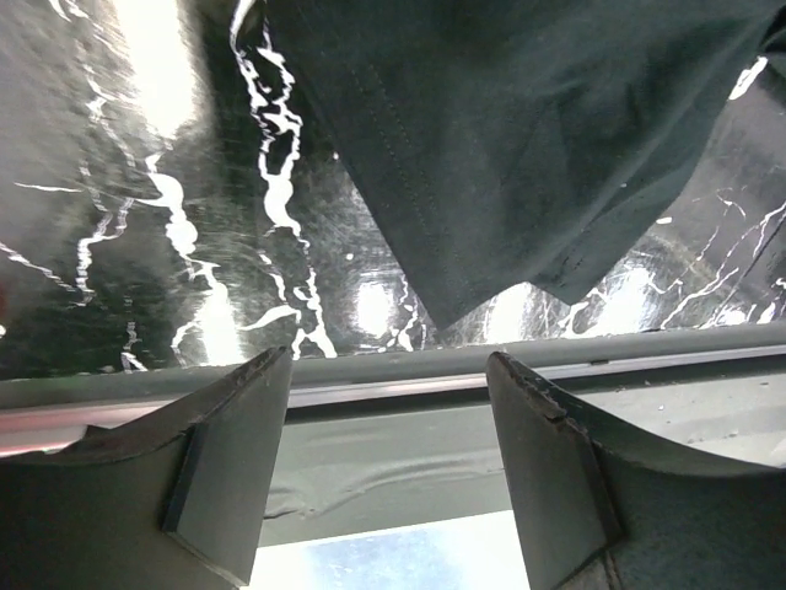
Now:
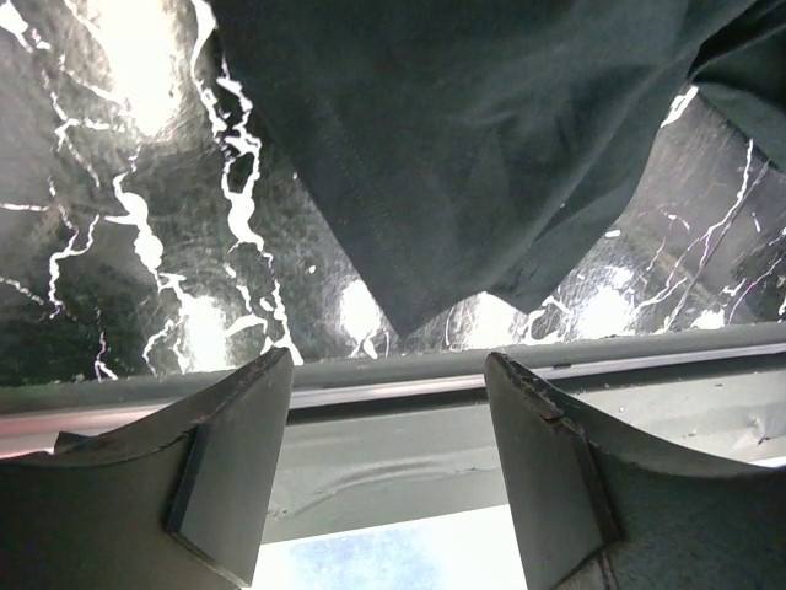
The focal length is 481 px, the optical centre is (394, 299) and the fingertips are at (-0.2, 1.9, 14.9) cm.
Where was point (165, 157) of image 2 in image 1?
[201, 135]
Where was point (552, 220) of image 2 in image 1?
[609, 203]
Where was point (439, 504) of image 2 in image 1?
[470, 504]
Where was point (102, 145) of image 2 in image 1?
[137, 122]
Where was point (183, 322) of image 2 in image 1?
[214, 312]
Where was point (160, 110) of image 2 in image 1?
[198, 83]
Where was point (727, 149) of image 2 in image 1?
out of view
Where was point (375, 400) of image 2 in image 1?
[406, 395]
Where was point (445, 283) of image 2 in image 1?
[487, 272]
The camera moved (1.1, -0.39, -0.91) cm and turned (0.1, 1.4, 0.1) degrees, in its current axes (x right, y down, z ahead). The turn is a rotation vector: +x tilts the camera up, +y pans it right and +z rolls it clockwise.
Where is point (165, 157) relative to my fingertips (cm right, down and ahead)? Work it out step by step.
Match in image 1: (201, 135)
Lens distortion: small
With the camera's turn undone = (201, 135) rotated by (-0.1, -1.4, -0.1) degrees = (187, 135)
Parallax in x = 187 - 165 = 22 px
Pixels from centre = 187 - 394 = -207 px
Depth = (focal length * move right - pixels from centre * move ahead) / parallax = (481 * 1.1 - (-207) * (-0.91)) / 22 = (529.1 - 188.37) / 22 = 340.73 / 22 = 15.5 cm
Right of the camera = (x - centre x) * depth / focal length = (165 - 394) * 15.5 / 481 = -7.4 cm
Down from the camera = (y - centre y) * depth / focal length = (157 - 299) * 15.5 / 481 = -4.6 cm
Offset = (right, down, depth) - fingertips = (-7.4, -4.6, 15.5) - (-0.2, 1.9, 14.9) = (-7.2, -6.5, 0.6) cm
Is that point where the fingertips would close? no
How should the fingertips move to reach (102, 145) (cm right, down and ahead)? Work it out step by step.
Match in image 1: (137, 122)
Lens distortion: small
With the camera's turn undone = (137, 122) rotated by (-0.1, -1.4, -0.1) degrees = (122, 121)
Parallax in y = 121 - 145 = -24 px
Pixels from centre = 121 - 299 = -178 px
Depth = (focal length * move down - pixels from centre * move ahead) / parallax = (481 * (-0.39) - (-178) * (-0.91)) / (-24) = (-187.59 - 161.98) / (-24) = -349.57 / (-24) = 14.6 cm
Right of the camera = (x - centre x) * depth / focal length = (102 - 394) * 14.6 / 481 = -8.9 cm
Down from the camera = (y - centre y) * depth / focal length = (145 - 299) * 14.6 / 481 = -4.7 cm
Offset = (right, down, depth) - fingertips = (-8.9, -4.7, 14.6) - (-0.2, 1.9, 14.9) = (-8.7, -6.6, -0.3) cm
Is that point where the fingertips would close? no
